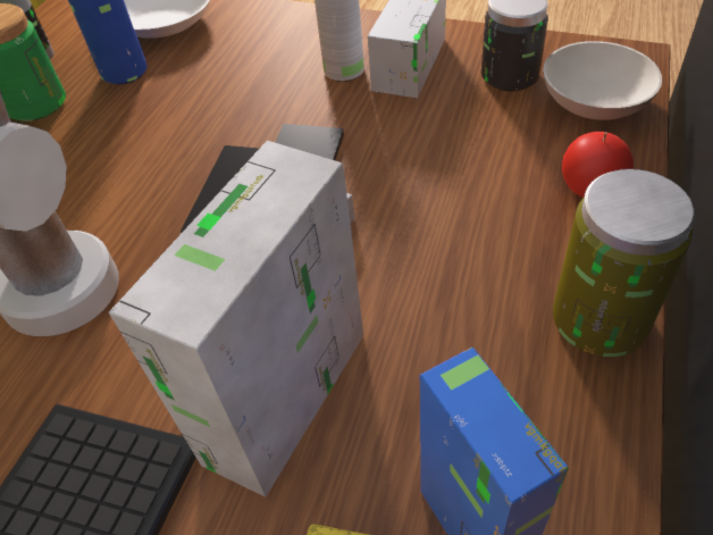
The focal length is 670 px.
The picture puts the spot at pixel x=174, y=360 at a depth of 15.2 in.
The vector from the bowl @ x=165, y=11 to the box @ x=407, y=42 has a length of 16.5 in.
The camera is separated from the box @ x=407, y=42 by 30.4 in.
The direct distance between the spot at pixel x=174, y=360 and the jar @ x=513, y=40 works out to 22.4 in.
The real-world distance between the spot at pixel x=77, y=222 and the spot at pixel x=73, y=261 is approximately 4.7 in.
